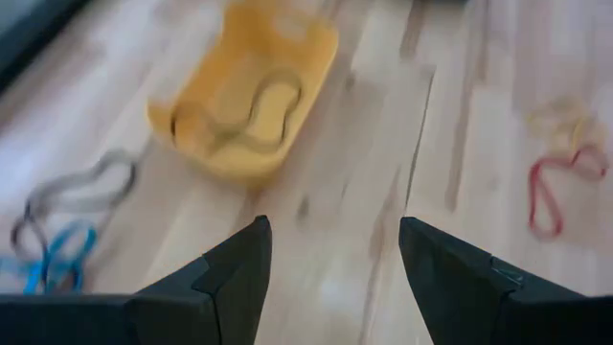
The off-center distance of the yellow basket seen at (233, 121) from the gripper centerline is 7.8 cm to the left.
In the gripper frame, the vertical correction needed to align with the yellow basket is 0.7 cm up.
